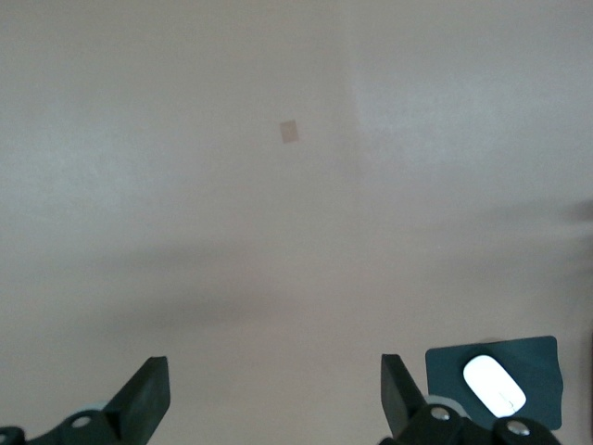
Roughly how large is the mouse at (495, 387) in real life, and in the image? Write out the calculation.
Physical span ≈ 10.8 cm
Opposite edges: (471, 360), (516, 412)
Span in pixels = √((516 - 471)² + (412 - 360)²) = 69 px
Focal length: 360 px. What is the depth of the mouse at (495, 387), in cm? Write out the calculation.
Distance from the camera = focal length × physical span / span in pixels = 360 × 10.8 / 69 = 56.3 cm
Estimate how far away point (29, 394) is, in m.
0.577
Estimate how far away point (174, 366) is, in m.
0.569
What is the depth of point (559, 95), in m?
0.510
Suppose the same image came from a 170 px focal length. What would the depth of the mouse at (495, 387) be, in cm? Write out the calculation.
Distance from the camera = focal length × physical span / span in pixels = 170 × 10.8 / 69 = 26.6 cm
